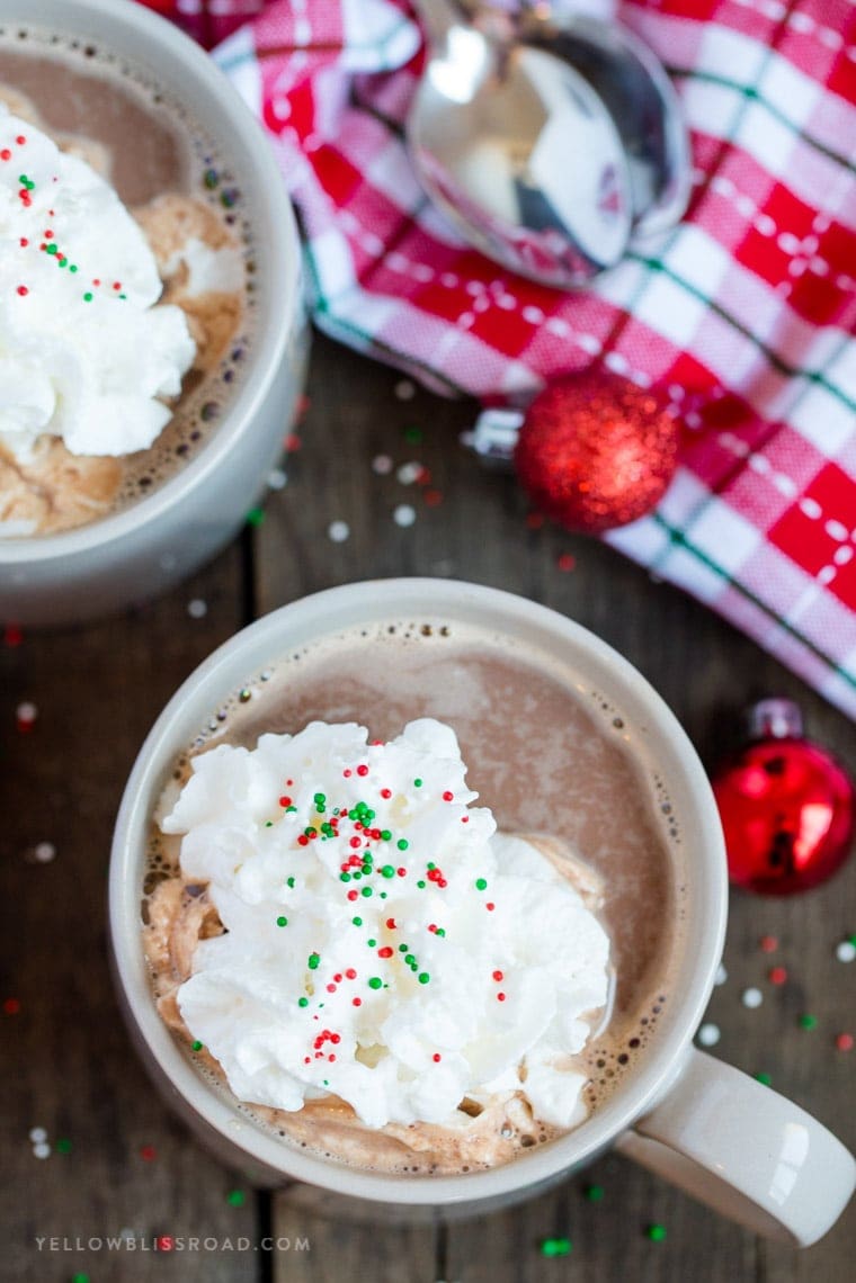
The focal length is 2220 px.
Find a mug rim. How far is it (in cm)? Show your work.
Position in the image: (212, 696)
Edges: (222, 644), (602, 1147)
Size in pixels = sqrt((602 - 222)^2 + (1147 - 644)^2) = 630 px
Physical size: about 9.6 cm
Distance = focal length * physical size / size in pixels = 2220 * 9.6 / 630 = 33.8 cm
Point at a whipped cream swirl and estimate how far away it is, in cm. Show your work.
Position in the image: (380, 931)
Edges: (187, 780), (585, 1107)
Size in pixels = sqrt((585 - 187)^2 + (1107 - 780)^2) = 515 px
Physical size: about 7.6 cm
Distance = focal length * physical size / size in pixels = 2220 * 7.6 / 515 = 32.8 cm
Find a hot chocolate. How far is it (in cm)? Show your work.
Position in the image: (525, 790)
Edges: (452, 625), (482, 1164)
Size in pixels = sqrt((482 - 452)^2 + (1164 - 625)^2) = 540 px
Physical size: about 8.6 cm
Distance = focal length * physical size / size in pixels = 2220 * 8.6 / 540 = 35.4 cm
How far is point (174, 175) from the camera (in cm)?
37.3
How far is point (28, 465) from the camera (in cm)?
35.9
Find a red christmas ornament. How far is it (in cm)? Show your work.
Position in the image: (596, 450)
Edges: (520, 477), (674, 423)
Size in pixels = sqrt((674 - 520)^2 + (477 - 423)^2) = 163 px
Physical size: about 2.8 cm
Distance = focal length * physical size / size in pixels = 2220 * 2.8 / 163 = 38.1 cm
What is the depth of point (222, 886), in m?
0.33
